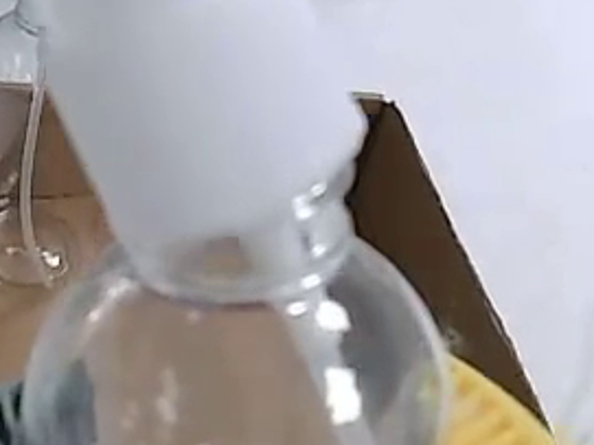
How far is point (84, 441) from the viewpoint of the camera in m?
0.096

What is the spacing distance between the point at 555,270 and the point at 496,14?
0.622 ft

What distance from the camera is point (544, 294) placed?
0.394 m

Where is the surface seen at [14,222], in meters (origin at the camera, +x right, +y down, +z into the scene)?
(-0.096, 0.000, 0.331)

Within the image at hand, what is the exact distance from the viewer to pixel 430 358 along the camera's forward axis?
0.104m

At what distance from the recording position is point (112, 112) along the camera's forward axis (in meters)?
0.079

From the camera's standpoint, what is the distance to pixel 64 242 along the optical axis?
34.8 cm

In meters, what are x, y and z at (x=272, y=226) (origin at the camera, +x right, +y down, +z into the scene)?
(-0.002, 0.000, 0.085)

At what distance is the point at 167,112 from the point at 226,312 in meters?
0.020

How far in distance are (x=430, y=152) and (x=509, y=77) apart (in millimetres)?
83

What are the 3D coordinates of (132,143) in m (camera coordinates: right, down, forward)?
(-0.013, -0.006, 0.080)

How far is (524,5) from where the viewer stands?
1.818 ft

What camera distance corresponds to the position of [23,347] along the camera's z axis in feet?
1.041

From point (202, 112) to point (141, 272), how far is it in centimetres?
1.9

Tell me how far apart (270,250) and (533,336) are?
12.03 inches

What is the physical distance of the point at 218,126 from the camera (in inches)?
3.12

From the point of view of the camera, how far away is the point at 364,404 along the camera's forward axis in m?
0.094

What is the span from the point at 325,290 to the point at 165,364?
0.053 ft
